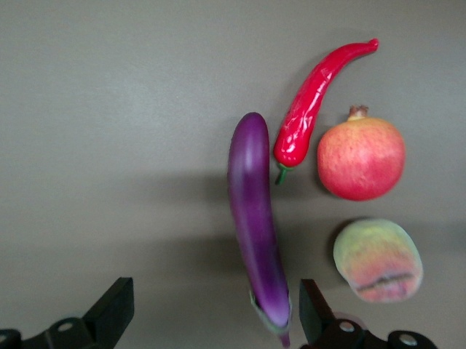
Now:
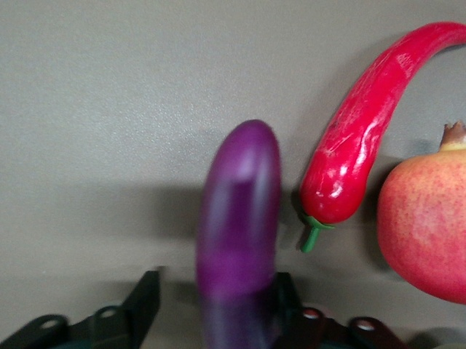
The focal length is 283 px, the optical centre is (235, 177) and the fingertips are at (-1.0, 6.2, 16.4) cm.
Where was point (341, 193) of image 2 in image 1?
[294, 149]
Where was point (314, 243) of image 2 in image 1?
[283, 178]
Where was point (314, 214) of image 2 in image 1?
[282, 162]
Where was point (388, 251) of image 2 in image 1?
[321, 177]
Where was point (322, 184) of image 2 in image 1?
[284, 144]
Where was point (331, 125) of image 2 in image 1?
[288, 111]
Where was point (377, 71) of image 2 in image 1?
[310, 79]
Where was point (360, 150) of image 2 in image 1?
[303, 124]
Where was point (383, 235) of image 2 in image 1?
[318, 170]
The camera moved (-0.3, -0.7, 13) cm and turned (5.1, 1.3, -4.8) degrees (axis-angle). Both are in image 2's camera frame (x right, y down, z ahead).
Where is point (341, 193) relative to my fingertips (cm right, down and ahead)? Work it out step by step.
Match in image 1: (294, 149)
Lens distortion: small
Without the rotation = (294, 149) rotated by (-5.1, -1.3, 4.8) degrees = (288, 179)
Parallax in x = 288 - 341 = -53 px
Pixels from centre = 288 - 235 = 53 px
Depth = (focal length × move right - pixels from centre × move ahead) / parallax = (283 × (-0.3) - 53 × 13) / (-53) = (-84.9 - 689) / (-53) = -773.9 / (-53) = 14.6 cm
Right of the camera = (x - centre x) × depth / focal length = (341 - 235) × 14.6 / 283 = 5.5 cm
Down from the camera = (y - centre y) × depth / focal length = (193 - 177) × 14.6 / 283 = 0.8 cm
From the fingertips = (right, down, depth) - fingertips = (5.5, 0.8, 14.6) - (-1.0, 6.2, 16.4) = (6.5, -5.4, -1.8) cm
Would closing now pinch that exact spot? no
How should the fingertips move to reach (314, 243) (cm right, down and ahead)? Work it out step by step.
Match in image 1: (283, 178)
Lens distortion: small
Without the rotation = (283, 178) rotated by (-5.1, -1.3, 4.8) degrees = (275, 207)
Parallax in x = 275 - 314 = -39 px
Pixels from centre = 275 - 235 = 40 px
Depth = (focal length × move right - pixels from centre × move ahead) / parallax = (283 × (-0.3) - 40 × 13) / (-39) = (-84.9 - 520) / (-39) = -604.9 / (-39) = 15.5 cm
Right of the camera = (x - centre x) × depth / focal length = (314 - 235) × 15.5 / 283 = 4.3 cm
Down from the camera = (y - centre y) × depth / focal length = (243 - 177) × 15.5 / 283 = 3.6 cm
From the fingertips = (right, down, depth) - fingertips = (4.3, 3.6, 15.5) - (-1.0, 6.2, 16.4) = (5.3, -2.6, -0.9) cm
Would closing now pinch that exact spot? no
